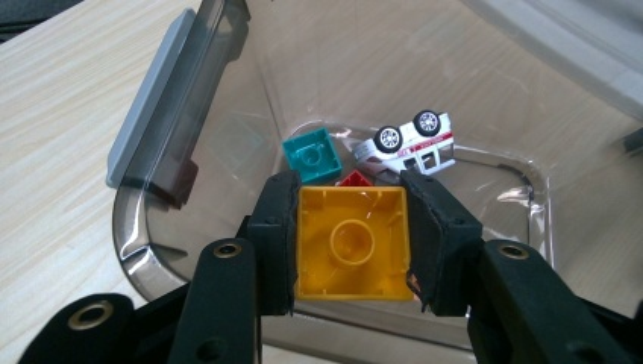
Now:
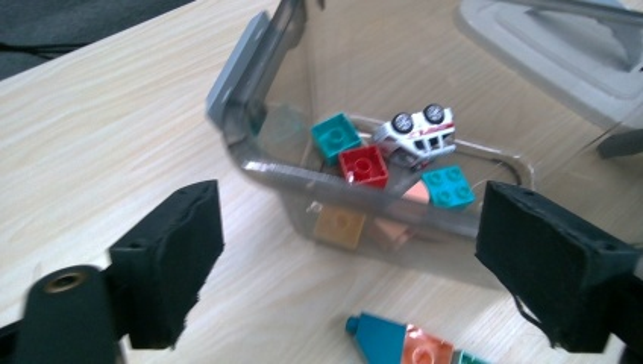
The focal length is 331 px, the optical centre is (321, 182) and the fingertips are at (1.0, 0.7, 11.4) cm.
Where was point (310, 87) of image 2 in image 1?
[267, 88]
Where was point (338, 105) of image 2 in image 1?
[310, 107]
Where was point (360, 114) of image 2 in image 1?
[338, 117]
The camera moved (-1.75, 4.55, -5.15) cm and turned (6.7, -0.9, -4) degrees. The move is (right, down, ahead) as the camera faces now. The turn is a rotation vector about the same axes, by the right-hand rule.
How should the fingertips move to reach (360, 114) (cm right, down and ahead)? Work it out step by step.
In image 1: (338, 117)
Lens distortion: small
Corrected for the turn = (338, 117) rotated by (-6.7, 0.9, 4) degrees = (346, 158)
Shift in y = 158 - 114 = 44 px
Pixels from centre = 158 - 182 = -24 px
Depth = (focal length * move down - pixels from centre * move ahead) / shift = (331 * 4.55 - (-24) * (-5.15)) / 44 = (1506.05 - 123.6) / 44 = 1382.45 / 44 = 31.4 cm
Right of the camera = (x - centre x) * depth / focal length = (360 - 321) * 31.4 / 331 = 3.7 cm
Down from the camera = (y - centre y) * depth / focal length = (114 - 182) * 31.4 / 331 = -6.5 cm
Offset = (right, down, depth) - fingertips = (3.7, -6.5, 31.4) - (1.0, 0.7, 11.4) = (2.7, -7.2, 20.0) cm
Between the fingers? no
